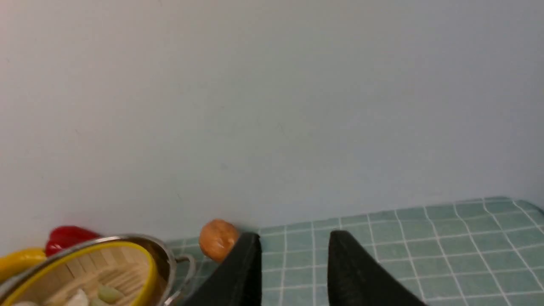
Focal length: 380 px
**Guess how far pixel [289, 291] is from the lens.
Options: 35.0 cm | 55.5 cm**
55.5 cm

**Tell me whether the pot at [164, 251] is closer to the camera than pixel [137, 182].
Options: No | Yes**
Yes

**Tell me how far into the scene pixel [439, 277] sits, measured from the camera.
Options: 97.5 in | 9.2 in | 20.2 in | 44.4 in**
20.2 in

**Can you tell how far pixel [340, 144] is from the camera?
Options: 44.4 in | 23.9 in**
23.9 in

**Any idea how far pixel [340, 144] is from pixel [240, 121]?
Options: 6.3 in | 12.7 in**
6.3 in

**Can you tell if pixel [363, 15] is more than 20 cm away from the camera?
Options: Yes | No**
Yes

